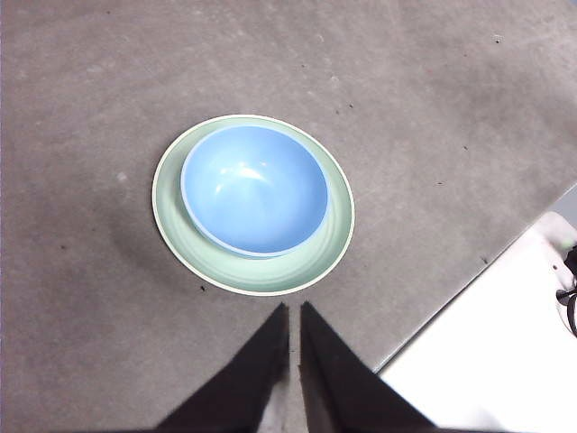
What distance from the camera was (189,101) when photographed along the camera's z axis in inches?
18.25

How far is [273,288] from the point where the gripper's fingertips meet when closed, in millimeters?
252

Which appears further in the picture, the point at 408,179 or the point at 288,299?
the point at 408,179

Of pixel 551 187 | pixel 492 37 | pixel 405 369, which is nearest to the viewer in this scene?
pixel 405 369

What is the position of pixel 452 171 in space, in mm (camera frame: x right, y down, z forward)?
(201, -58, 527)

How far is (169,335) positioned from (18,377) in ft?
0.366

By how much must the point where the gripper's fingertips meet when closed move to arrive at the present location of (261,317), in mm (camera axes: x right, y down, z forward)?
(-32, 64, 258)

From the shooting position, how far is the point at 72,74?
43.7cm

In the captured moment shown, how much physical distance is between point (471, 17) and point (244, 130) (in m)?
0.519

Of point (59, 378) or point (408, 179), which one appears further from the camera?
point (408, 179)

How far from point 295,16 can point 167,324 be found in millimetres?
449

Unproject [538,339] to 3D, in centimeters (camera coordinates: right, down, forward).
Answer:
(26.7, 13.5, 45.2)

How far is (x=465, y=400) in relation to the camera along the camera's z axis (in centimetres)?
39.9

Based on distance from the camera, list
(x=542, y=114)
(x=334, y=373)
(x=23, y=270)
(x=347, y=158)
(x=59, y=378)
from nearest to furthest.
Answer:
(x=334, y=373) < (x=59, y=378) < (x=23, y=270) < (x=347, y=158) < (x=542, y=114)

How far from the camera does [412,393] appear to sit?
0.387 m

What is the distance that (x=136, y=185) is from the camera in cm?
40.3

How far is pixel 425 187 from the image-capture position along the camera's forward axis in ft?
1.653

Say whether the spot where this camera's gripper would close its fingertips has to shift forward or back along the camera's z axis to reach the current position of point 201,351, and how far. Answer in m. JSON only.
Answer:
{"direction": "forward", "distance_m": 0.229}

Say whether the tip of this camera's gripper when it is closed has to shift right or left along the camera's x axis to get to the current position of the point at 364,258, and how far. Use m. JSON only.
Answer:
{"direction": "right", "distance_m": 0.073}

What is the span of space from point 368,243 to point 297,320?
12.0 cm

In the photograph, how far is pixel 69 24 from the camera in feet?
1.522

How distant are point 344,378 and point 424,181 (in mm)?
458

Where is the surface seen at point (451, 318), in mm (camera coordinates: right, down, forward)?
(164, 107, 433)

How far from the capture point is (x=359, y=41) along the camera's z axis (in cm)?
59.2

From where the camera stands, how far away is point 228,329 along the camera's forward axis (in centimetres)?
36.7

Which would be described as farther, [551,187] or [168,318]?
[551,187]
